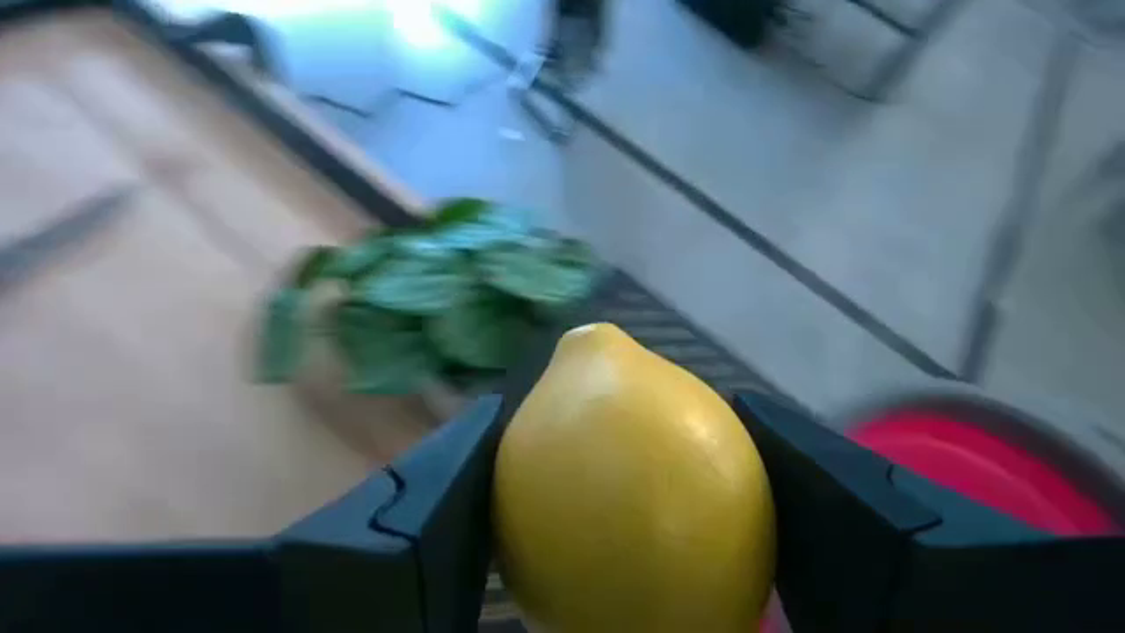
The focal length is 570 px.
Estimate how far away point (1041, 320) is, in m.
2.13
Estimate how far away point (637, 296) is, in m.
0.31
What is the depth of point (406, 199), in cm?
46.2
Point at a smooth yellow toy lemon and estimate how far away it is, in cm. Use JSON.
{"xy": [631, 479], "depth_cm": 7.5}
